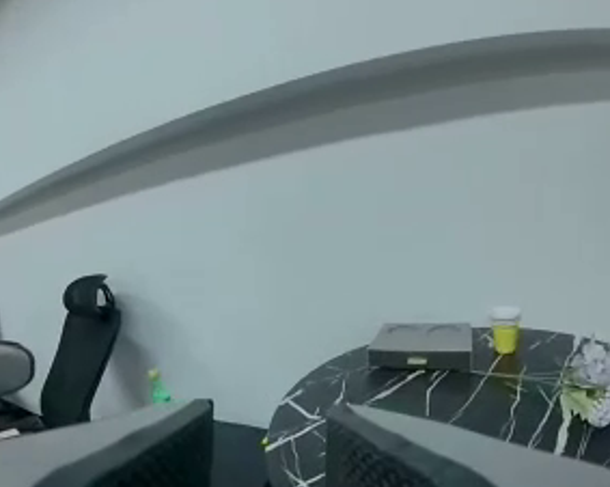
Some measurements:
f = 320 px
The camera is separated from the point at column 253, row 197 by 41 inches.
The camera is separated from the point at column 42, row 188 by 51 inches.
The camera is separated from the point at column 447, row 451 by 3 inches.
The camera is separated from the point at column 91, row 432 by 3 inches.
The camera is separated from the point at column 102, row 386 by 54 inches.
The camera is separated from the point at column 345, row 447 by 4 inches.
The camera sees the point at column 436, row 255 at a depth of 36 inches.
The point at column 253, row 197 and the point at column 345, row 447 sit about 40 inches from each other.
